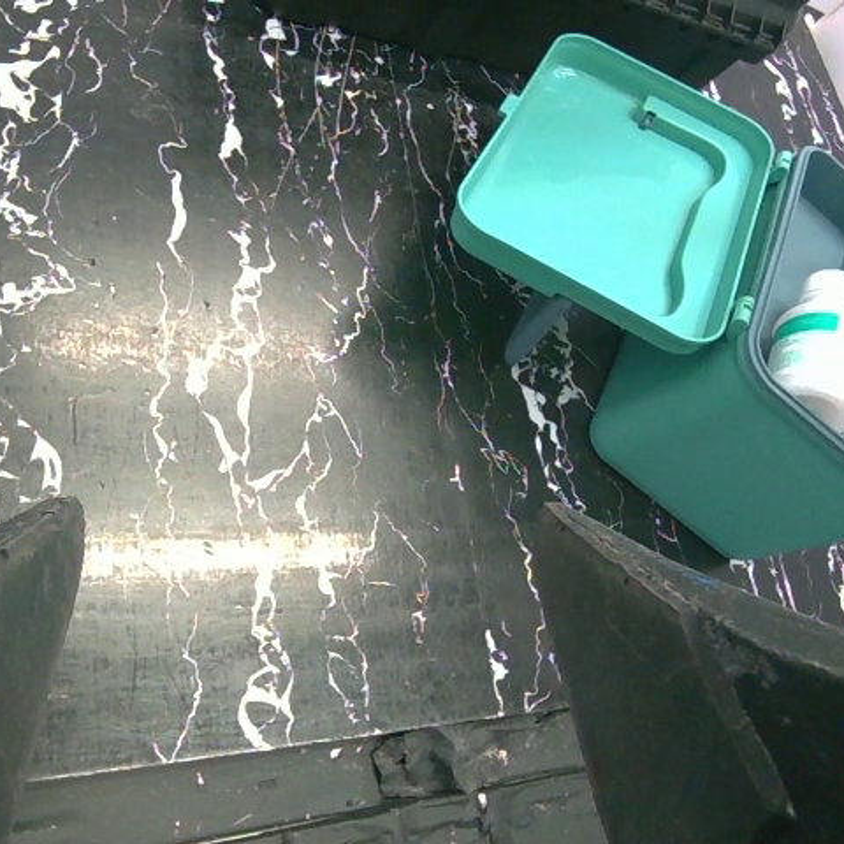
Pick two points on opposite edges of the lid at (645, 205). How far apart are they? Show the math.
Actual span ≈ 16.1 cm
Opposite edges: (497, 129), (745, 256)
Span in pixels = √((745 − 497)² + (256 − 129)²) = 279 px
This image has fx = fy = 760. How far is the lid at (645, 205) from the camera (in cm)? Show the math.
Distance from the camera = focal length × actual span / span in pixels = 760 × 16.1 / 279 = 43.9 cm
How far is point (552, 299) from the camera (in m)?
0.438
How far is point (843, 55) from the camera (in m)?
0.870
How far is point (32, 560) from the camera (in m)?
0.125
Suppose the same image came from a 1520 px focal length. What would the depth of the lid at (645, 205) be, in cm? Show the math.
Distance from the camera = focal length × actual span / span in pixels = 1520 × 16.1 / 279 = 87.7 cm
